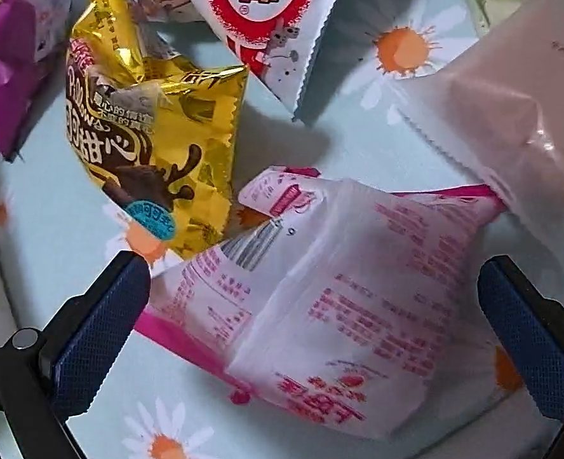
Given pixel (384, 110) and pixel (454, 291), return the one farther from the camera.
Pixel (384, 110).
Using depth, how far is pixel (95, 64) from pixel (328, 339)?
Approximately 11.9cm.
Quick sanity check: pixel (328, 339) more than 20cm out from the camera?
No.
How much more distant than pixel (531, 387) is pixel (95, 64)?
Approximately 4.9cm.
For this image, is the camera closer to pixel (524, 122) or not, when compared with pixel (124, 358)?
Yes.
